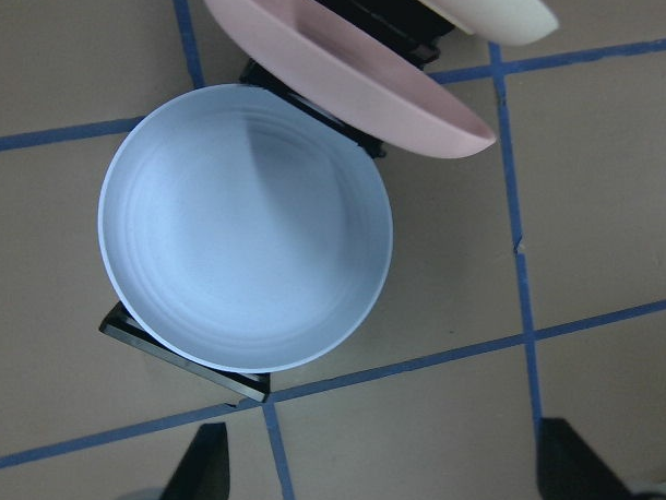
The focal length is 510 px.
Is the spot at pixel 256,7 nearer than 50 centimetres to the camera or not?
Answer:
yes
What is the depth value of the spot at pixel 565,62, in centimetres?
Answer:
About 43.0 centimetres from the camera.
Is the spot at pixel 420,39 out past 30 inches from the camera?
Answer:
no
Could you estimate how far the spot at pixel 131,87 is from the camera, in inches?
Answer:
Maybe 14.8 inches.
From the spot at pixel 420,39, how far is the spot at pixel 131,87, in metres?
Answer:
The distance is about 0.213 metres.
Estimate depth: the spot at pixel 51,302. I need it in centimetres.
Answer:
Its depth is about 38.7 centimetres.
